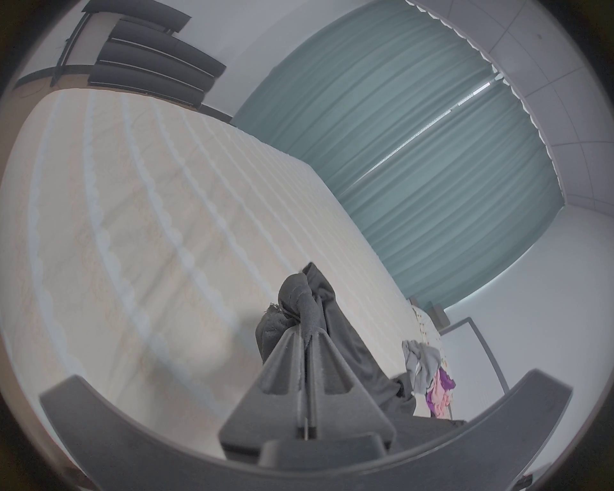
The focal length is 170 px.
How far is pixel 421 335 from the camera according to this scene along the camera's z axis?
94.8cm

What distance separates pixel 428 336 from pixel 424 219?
100.8cm

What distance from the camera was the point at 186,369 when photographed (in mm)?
102

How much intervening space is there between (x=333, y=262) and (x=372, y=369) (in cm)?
29.2

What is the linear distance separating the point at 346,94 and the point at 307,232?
1676 mm

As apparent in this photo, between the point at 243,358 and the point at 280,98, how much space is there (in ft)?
7.269

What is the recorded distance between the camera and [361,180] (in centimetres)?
144.5

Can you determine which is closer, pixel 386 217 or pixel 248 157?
pixel 248 157

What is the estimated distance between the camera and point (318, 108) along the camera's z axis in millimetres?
1381

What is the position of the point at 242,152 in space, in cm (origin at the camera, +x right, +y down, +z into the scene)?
(-18.6, -27.3, 43.0)

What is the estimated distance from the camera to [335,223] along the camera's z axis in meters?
0.755

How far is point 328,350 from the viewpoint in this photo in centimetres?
6.8

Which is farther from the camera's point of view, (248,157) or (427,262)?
(427,262)

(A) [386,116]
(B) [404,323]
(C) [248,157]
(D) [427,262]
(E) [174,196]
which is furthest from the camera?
(D) [427,262]

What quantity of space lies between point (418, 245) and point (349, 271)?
1307 mm

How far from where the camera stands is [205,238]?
0.197 meters

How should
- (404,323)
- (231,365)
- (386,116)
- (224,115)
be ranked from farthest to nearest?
(224,115)
(386,116)
(404,323)
(231,365)

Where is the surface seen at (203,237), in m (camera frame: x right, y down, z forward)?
(-0.133, -0.010, 0.194)

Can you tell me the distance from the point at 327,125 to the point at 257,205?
5.117 feet

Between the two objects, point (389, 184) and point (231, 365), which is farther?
point (389, 184)

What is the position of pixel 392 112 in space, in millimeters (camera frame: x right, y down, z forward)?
(785, -1214, 1151)

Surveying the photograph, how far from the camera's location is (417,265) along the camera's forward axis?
4.858 ft

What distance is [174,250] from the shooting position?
0.154 metres
